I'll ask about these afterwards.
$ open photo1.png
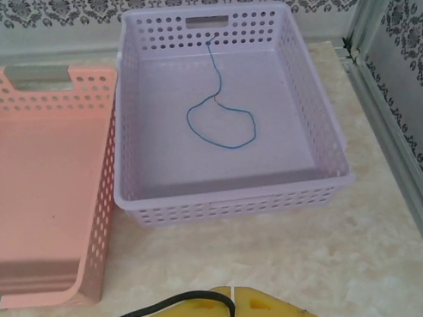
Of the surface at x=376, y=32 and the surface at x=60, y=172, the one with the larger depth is the surface at x=376, y=32.
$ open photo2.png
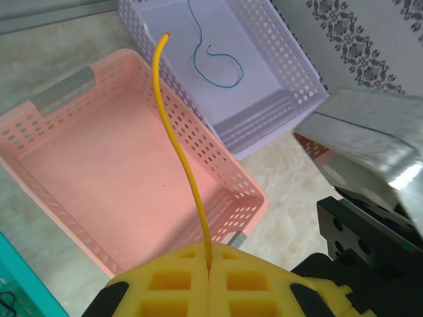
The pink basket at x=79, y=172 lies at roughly 363 millimetres from the camera.
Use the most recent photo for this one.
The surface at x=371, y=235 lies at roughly 108 millimetres from the camera.
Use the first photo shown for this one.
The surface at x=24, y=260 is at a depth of 384 millimetres.
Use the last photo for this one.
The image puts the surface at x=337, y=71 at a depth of 606 millimetres.
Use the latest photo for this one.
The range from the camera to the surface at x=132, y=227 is 369 millimetres.
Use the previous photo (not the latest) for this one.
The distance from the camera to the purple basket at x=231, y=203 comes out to 366 millimetres.
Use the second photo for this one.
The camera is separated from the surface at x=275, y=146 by 499 millimetres.
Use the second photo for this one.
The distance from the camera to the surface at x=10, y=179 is 334 millimetres.
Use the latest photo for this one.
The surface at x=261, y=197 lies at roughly 366 millimetres from the camera.
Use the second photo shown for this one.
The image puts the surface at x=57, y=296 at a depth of 320 millimetres.
